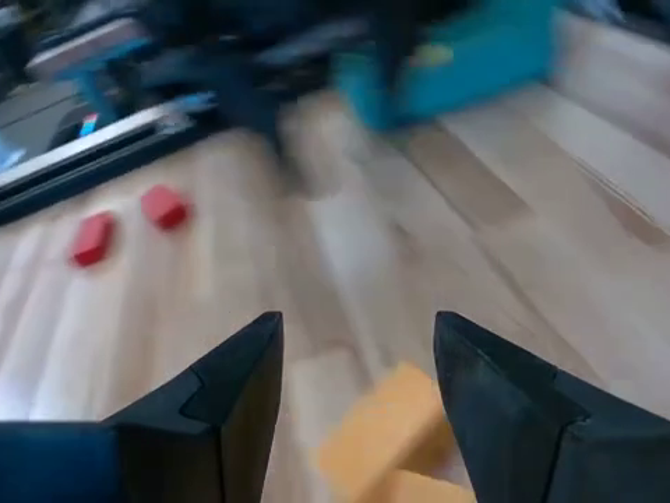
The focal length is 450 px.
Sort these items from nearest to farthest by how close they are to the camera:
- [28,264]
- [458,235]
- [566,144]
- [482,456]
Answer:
[482,456]
[458,235]
[566,144]
[28,264]

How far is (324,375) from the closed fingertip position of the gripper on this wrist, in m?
0.146

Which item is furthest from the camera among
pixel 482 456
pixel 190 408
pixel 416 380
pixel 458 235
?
pixel 458 235

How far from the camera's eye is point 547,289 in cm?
24.4

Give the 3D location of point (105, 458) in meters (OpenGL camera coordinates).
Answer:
(-0.018, -0.016, -0.034)

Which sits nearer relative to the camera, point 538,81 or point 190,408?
point 190,408

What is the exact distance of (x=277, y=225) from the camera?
0.360m

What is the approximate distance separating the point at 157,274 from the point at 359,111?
0.732 ft

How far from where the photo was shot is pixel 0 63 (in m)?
4.354

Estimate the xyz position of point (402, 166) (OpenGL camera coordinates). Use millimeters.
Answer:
(54, 68, -366)

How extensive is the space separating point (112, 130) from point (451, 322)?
61.9cm

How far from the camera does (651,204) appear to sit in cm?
26.5

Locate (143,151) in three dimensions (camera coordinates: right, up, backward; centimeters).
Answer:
(-22.1, 11.5, -51.3)

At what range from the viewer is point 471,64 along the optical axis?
0.366m

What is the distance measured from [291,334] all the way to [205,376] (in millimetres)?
206

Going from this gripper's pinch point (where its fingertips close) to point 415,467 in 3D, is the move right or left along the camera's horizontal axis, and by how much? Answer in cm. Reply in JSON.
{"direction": "right", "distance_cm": 2.5}

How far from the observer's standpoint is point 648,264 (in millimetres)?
238

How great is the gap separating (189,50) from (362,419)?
19.9cm

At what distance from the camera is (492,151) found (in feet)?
1.137

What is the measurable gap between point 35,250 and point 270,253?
0.282m

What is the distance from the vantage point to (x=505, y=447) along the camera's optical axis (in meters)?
0.075

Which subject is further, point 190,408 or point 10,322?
point 10,322

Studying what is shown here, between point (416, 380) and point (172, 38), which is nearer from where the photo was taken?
point (416, 380)

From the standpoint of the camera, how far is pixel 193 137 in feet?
1.692

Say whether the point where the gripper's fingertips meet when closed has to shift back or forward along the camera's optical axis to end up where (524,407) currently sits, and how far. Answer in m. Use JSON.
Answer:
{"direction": "back", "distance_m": 0.041}

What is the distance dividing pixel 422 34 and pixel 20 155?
3727 millimetres

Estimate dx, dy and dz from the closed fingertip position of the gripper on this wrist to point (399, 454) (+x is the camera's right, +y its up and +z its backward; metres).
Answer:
(0.018, -0.060, -0.068)
